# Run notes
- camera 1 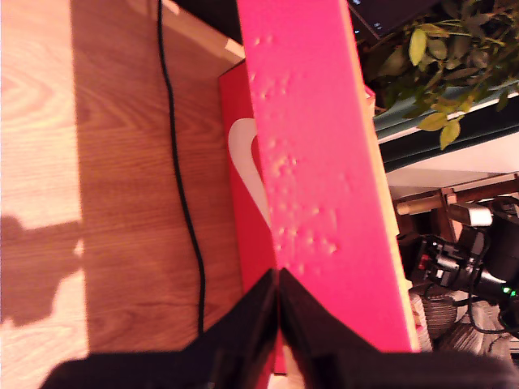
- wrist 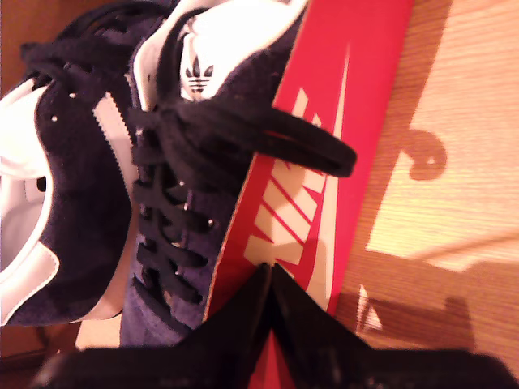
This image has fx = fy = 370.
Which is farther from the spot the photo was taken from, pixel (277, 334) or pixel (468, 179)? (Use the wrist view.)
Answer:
Pixel (468, 179)
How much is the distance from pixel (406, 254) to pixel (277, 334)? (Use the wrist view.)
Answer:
Approx. 4 inches
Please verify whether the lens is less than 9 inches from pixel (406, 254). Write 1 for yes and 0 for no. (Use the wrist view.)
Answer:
1
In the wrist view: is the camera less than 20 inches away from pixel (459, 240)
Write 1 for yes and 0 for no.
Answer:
1
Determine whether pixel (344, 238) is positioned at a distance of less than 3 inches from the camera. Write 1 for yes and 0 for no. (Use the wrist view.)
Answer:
0
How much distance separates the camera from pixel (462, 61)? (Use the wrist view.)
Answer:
Approx. 7 inches
